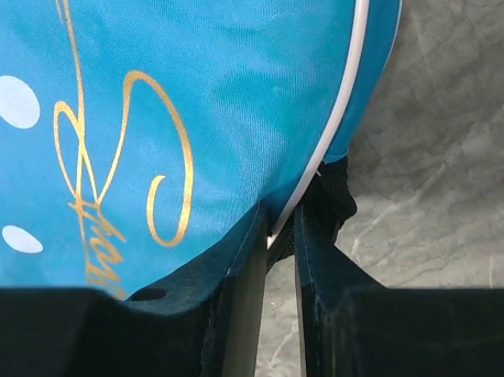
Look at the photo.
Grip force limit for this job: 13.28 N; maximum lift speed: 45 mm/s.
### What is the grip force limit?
13.28 N

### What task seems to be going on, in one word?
Grasping

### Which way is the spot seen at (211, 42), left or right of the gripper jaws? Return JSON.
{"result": "left"}

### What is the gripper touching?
It is at the white-trimmed edge of a blue fabric item with gold lettering and white dots.

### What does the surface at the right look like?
It is a grey, mottled surface that looks like stone or tile.

